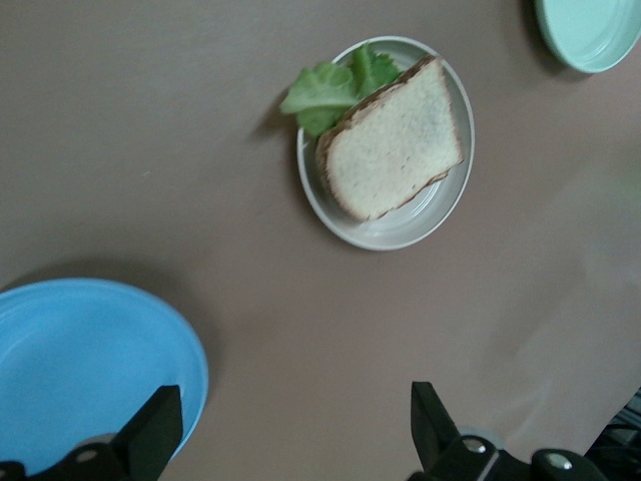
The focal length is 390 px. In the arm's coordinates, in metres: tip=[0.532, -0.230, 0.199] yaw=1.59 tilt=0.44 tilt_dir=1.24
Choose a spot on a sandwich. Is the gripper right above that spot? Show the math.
Sandwich: pixel (393, 139)
Where the gripper would land: (218, 266)
Gap right in the image ~ 0.152 m
Gap up in the image ~ 0.108 m
Image right, in the arm's axes = (cos(yaw), sin(yaw)) = (cos(1.59), sin(1.59)) = (-0.019, 1.000)
Image up, in the arm's axes = (-sin(yaw), cos(yaw)) = (-1.000, -0.019)
Move = gap right * image right + gap up * image up = 0.152 * (-0.019, 1.000) + 0.108 * (-1.000, -0.019) = (-0.111, 0.150) m
New position = tip + move = (0.532, -0.230) + (-0.111, 0.150) = (0.421, -0.080) m
Length of the move = sqrt((-0.111)**2 + 0.150**2) = 0.187 m
Lined up (within 0.02 m)? 0.187 >= 0.02, so no
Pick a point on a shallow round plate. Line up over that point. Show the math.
Shallow round plate: pixel (387, 232)
Where the gripper would land: (218, 266)
Gap right in the image ~ 0.170 m
Gap up in the image ~ 0.016 m
Image right, in the arm's axes = (cos(yaw), sin(yaw)) = (cos(1.59), sin(1.59)) = (-0.019, 1.000)
Image up, in the arm's axes = (-sin(yaw), cos(yaw)) = (-1.000, -0.019)
Move = gap right * image right + gap up * image up = 0.170 * (-0.019, 1.000) + 0.016 * (-1.000, -0.019) = (-0.019, 0.170) m
New position = tip + move = (0.532, -0.230) + (-0.019, 0.170) = (0.513, -0.060) m
Length of the move = sqrt((-0.019)**2 + 0.170**2) = 0.171 m
Lined up before the move (within 0.02 m)? 0.171 >= 0.02, so no
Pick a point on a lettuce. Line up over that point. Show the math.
Lettuce: pixel (333, 87)
Where the gripper would land: (218, 266)
Gap right in the image ~ 0.101 m
Gap up in the image ~ 0.152 m
Image right, in the arm's axes = (cos(yaw), sin(yaw)) = (cos(1.59), sin(1.59)) = (-0.019, 1.000)
Image up, in the arm's axes = (-sin(yaw), cos(yaw)) = (-1.000, -0.019)
Move = gap right * image right + gap up * image up = 0.101 * (-0.019, 1.000) + 0.152 * (-1.000, -0.019) = (-0.154, 0.098) m
New position = tip + move = (0.532, -0.230) + (-0.154, 0.098) = (0.378, -0.132) m
Length of the move = sqrt((-0.154)**2 + 0.098**2) = 0.183 m
Lined up before the move (within 0.02 m)? 0.183 >= 0.02, so no
